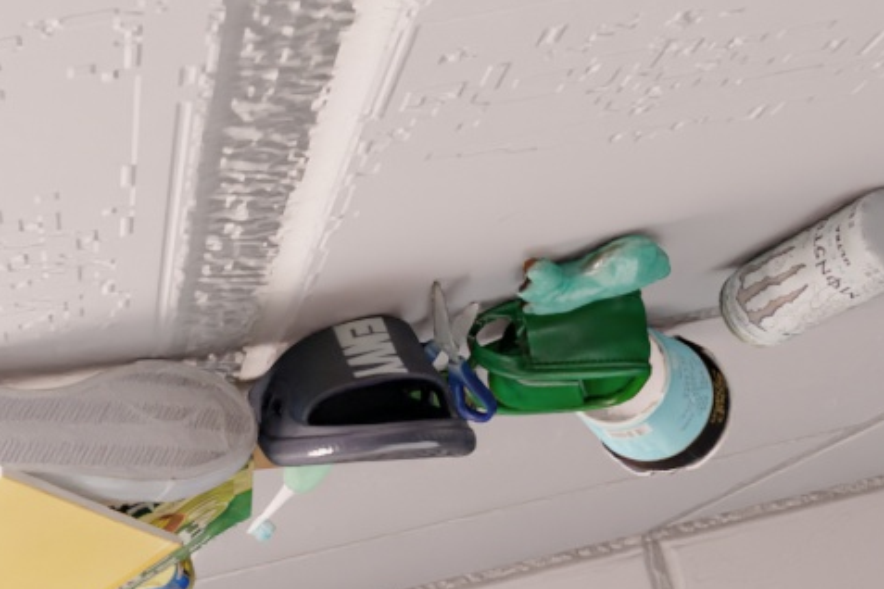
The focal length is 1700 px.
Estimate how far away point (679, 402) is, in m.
1.182
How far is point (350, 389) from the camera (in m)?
0.985
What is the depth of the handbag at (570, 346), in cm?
110.0
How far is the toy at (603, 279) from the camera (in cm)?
98.3
